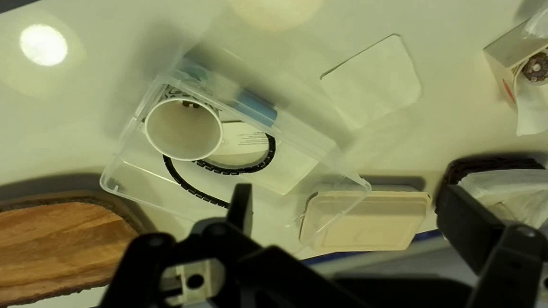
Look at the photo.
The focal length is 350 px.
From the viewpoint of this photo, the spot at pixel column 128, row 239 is 0.666m away.
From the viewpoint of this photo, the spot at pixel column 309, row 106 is 0.532m away.
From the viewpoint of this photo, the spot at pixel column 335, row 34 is 0.462m away.
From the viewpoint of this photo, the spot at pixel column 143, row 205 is 0.633m away.
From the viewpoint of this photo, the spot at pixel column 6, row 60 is 0.454m away.
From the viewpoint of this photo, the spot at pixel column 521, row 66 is 0.449m away.
